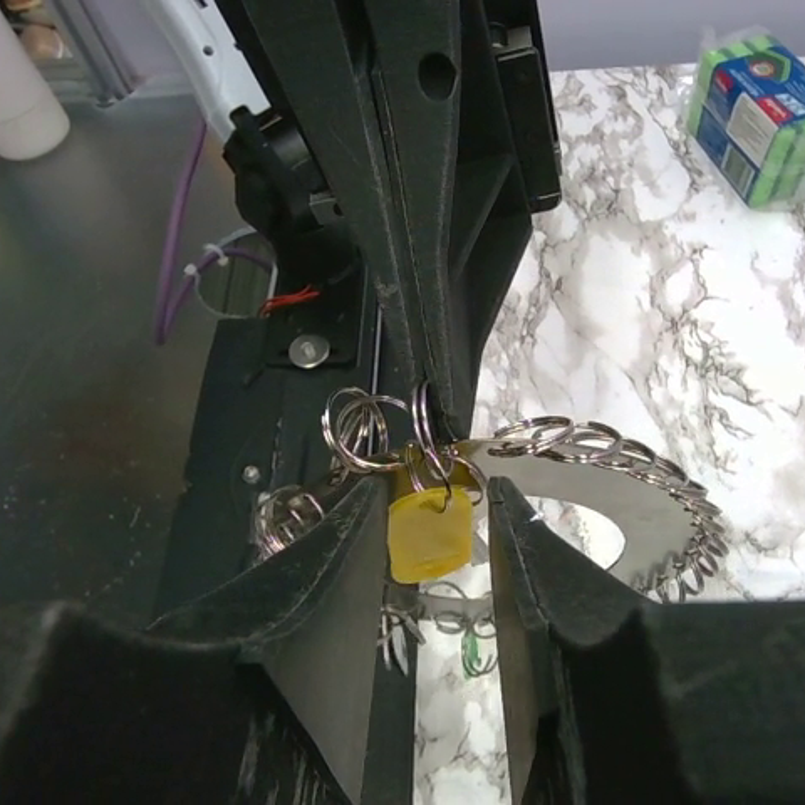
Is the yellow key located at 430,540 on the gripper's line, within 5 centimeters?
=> yes
